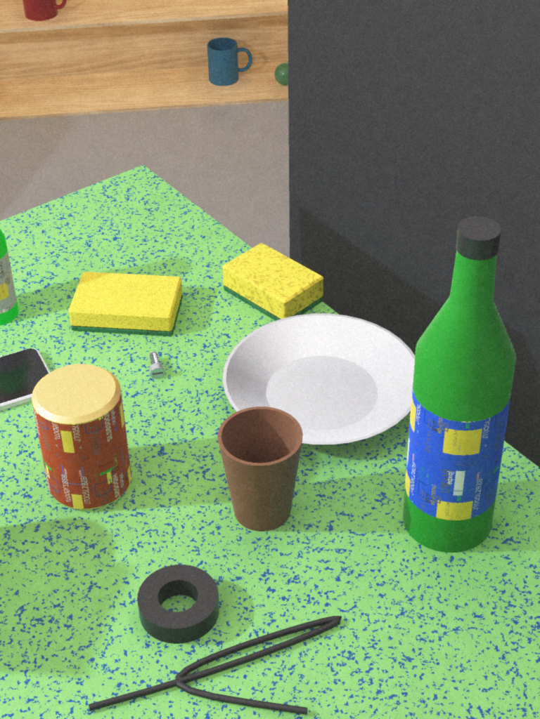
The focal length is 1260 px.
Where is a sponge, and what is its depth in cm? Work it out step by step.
Pixel: (273, 283)
Edges: (231, 261), (313, 306)
Span in the image = sqrt((313 - 231)^2 + (306 - 261)^2) = 94 px
Actual span: about 9.8 cm
Distance = focal length * actual span / span in the image = 1260 * 9.8 / 94 = 131.4 cm
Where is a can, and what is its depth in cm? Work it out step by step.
Pixel: (82, 436)
Edges: (72, 365), (92, 508)
Span in the image = sqrt((92 - 72)^2 + (508 - 365)^2) = 144 px
Actual span: about 12.6 cm
Distance = focal length * actual span / span in the image = 1260 * 12.6 / 144 = 110.2 cm
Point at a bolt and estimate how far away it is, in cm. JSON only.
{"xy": [156, 366], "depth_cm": 121.5}
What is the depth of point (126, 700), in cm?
94.3
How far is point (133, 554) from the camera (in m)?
1.055
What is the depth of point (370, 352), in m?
1.232
